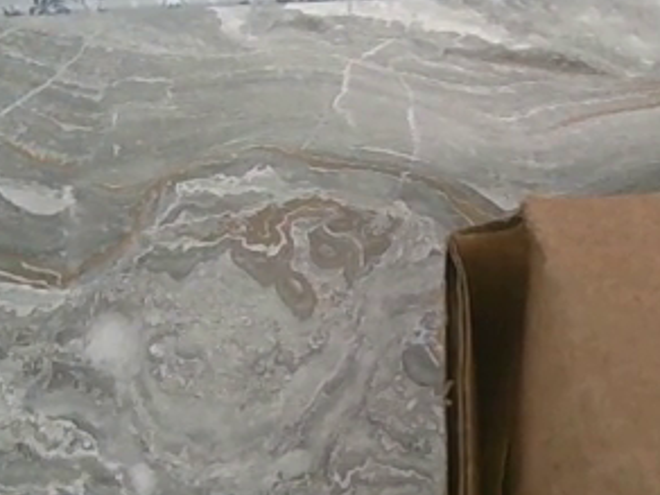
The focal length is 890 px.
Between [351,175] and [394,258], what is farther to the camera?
[351,175]

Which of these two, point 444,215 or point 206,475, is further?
point 444,215

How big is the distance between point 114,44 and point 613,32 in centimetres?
20.3

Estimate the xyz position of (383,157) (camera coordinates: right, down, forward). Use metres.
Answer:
(0.020, -0.033, 0.324)

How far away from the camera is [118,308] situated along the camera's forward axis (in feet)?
0.945

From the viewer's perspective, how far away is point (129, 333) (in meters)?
0.282

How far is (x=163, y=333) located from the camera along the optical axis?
0.922 feet

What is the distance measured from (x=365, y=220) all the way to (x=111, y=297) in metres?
0.084

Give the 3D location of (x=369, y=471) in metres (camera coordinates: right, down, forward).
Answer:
(0.011, 0.062, 0.246)

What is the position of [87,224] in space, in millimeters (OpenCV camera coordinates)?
(-79, -7, 311)

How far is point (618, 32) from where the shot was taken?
1.192 ft

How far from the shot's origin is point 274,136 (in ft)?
1.094

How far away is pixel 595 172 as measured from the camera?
31.3cm

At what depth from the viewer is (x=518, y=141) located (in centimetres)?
32.6

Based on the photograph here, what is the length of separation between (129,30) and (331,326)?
168 mm

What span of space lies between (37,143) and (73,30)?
6.4 centimetres

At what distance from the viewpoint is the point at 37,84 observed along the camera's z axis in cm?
35.8

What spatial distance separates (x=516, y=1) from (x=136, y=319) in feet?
0.694

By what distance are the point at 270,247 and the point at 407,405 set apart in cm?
7.5

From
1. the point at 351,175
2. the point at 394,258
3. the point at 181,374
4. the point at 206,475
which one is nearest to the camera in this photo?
the point at 206,475

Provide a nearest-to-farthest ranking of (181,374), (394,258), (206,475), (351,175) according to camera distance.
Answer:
1. (206,475)
2. (181,374)
3. (394,258)
4. (351,175)

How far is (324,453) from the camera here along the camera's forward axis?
25.1 cm
